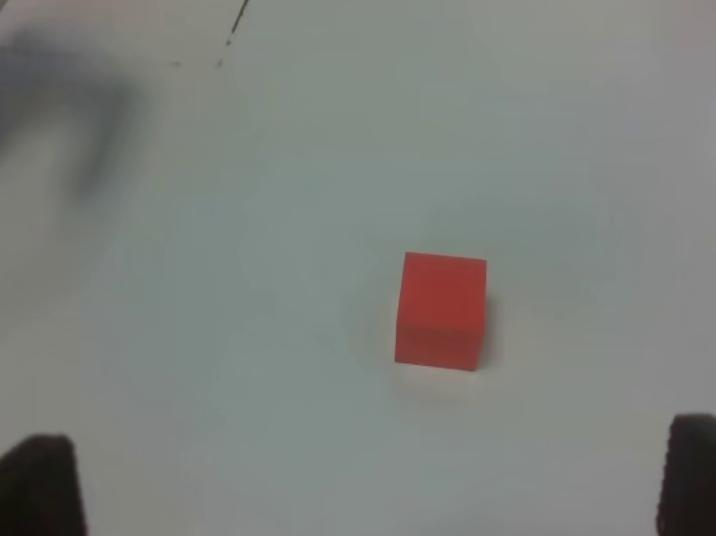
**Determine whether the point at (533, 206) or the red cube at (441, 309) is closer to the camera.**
red cube at (441, 309)

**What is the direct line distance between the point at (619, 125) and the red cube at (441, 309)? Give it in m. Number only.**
0.216

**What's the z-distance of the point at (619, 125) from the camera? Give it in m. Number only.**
0.513

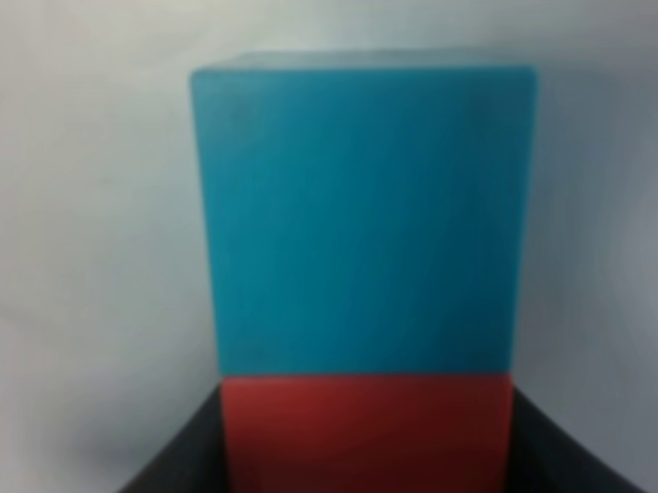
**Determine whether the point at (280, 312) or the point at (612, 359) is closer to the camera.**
point at (280, 312)

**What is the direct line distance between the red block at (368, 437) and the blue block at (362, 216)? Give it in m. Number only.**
0.037

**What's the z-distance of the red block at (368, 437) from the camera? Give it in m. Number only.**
0.102

